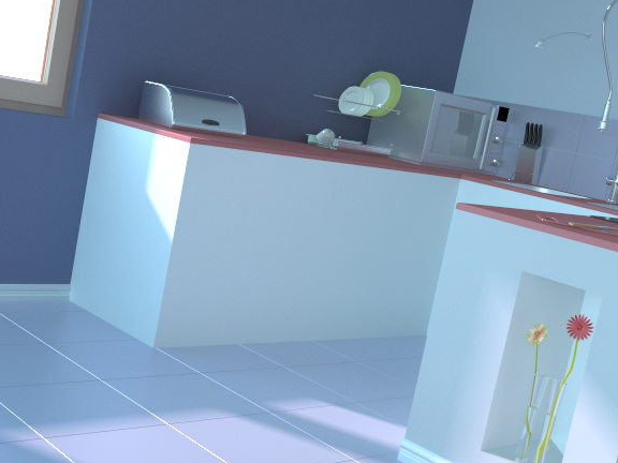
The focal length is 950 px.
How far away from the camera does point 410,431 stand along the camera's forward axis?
2.72 metres

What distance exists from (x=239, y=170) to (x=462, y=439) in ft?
4.26

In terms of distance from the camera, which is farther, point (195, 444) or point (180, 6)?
point (180, 6)

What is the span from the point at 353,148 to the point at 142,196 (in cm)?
124

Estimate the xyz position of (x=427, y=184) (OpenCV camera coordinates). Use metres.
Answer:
(0.51, -0.20, 4.16)

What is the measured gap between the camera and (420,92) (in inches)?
176

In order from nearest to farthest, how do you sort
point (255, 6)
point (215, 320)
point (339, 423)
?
1. point (339, 423)
2. point (215, 320)
3. point (255, 6)

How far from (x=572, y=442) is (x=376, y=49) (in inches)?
105

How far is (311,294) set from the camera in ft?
12.5

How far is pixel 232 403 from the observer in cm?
291

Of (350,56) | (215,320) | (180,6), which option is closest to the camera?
(215,320)

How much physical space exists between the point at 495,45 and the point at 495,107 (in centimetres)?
38

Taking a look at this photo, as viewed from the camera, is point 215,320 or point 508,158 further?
point 508,158

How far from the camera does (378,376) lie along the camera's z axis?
3547 millimetres

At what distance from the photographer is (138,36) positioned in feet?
12.1

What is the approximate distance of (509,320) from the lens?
2511 millimetres

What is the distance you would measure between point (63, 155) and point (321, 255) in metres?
1.08

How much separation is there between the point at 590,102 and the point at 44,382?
116 inches

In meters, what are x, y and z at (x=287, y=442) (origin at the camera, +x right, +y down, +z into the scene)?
(-0.06, 0.59, 2.68)

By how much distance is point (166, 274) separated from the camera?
10.8ft

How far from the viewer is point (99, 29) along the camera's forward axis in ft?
11.6

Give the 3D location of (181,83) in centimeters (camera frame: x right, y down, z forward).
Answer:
(-52, -61, 386)

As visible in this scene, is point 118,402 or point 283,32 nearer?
point 118,402
